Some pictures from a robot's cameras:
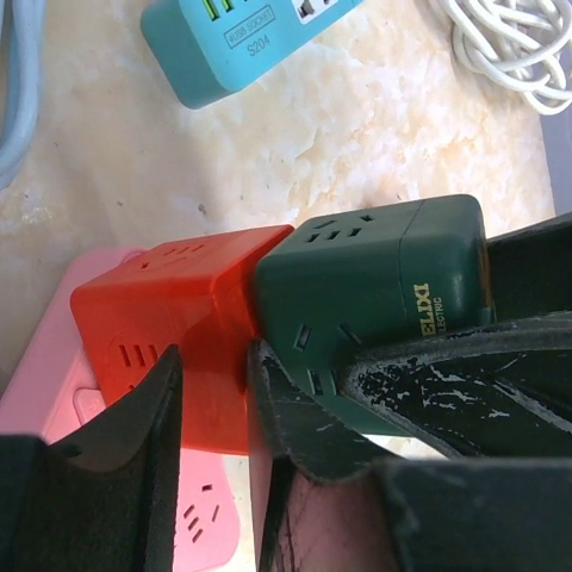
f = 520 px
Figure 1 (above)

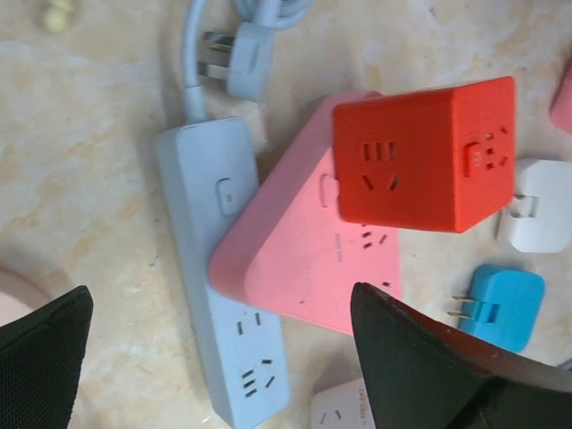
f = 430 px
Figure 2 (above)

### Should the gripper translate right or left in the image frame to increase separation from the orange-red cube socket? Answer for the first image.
right

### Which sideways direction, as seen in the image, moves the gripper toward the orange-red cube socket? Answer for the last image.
right

